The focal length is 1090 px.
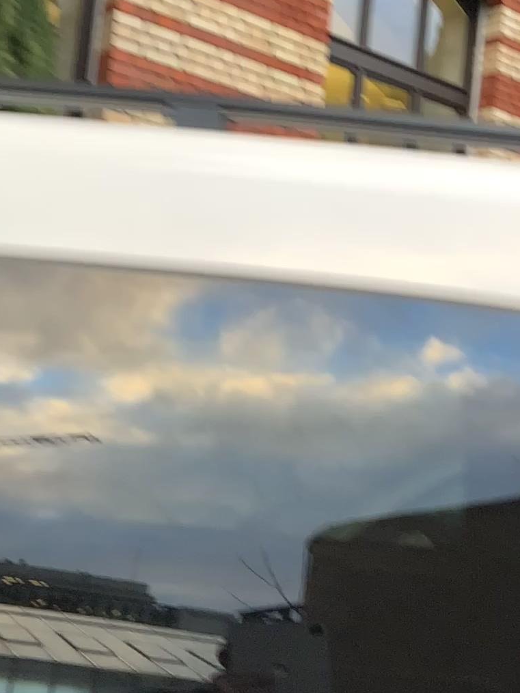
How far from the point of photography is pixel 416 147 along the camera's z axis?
46.3 inches

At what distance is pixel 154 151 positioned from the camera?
112cm

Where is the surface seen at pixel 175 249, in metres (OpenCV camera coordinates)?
(-0.08, -0.09, 1.06)

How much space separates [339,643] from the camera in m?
0.94

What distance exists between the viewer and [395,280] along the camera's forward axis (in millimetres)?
1056

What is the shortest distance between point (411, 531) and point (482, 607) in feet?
0.30

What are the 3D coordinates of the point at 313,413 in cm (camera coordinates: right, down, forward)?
(5, 6, 100)

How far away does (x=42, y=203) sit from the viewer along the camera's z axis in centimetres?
110

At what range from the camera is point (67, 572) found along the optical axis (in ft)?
3.13

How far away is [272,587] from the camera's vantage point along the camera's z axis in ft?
3.19

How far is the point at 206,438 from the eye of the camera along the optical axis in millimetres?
983

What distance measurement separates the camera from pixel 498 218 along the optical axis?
1.06 metres

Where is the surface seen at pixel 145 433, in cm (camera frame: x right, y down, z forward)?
(-10, 8, 98)
